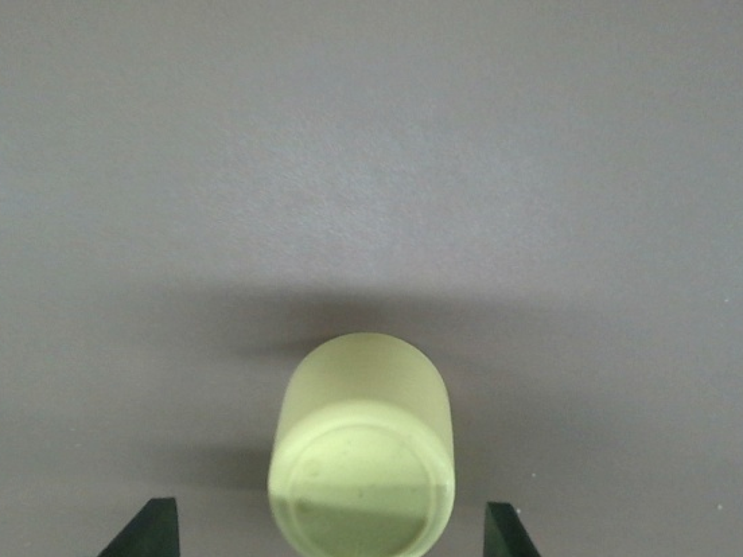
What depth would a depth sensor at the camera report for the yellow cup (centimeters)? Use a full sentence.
The image puts the yellow cup at a depth of 15.1 cm.
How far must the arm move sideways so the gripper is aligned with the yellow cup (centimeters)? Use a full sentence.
Relative to the jaws, the side-to-side position of the yellow cup is 0.8 cm to the right.
